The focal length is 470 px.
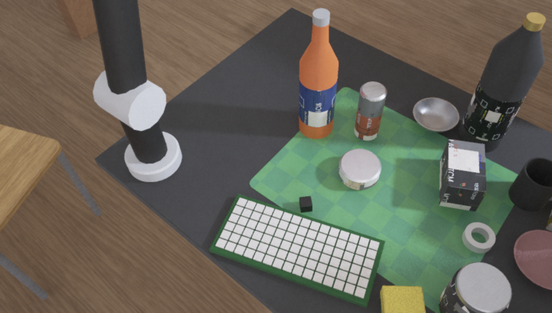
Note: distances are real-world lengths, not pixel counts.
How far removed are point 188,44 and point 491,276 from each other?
2.24 m

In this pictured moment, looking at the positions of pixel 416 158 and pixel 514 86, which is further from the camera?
pixel 416 158

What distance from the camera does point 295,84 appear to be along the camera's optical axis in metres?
1.15

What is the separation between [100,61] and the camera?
2.59 m

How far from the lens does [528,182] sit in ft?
2.86

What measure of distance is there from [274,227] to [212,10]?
2.21 meters

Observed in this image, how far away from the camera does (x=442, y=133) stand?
3.429ft

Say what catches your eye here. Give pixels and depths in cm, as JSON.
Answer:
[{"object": "bottle", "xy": [504, 84], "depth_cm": 85.7}, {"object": "box", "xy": [462, 175], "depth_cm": 89.1}, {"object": "bowl", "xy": [435, 115], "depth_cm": 107.1}]

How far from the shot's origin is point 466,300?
2.336 feet

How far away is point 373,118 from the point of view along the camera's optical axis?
3.198ft

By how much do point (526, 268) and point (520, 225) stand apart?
0.299 ft

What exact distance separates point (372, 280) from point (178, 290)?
1.14m

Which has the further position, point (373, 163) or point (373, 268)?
point (373, 163)

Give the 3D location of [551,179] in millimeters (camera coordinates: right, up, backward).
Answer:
(526, -44, -906)

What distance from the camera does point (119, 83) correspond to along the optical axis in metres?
0.81

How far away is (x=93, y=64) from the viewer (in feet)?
8.47

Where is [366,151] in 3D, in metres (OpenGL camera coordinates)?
(0.186, 0.010, -0.977)

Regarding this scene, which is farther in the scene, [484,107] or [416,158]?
[416,158]
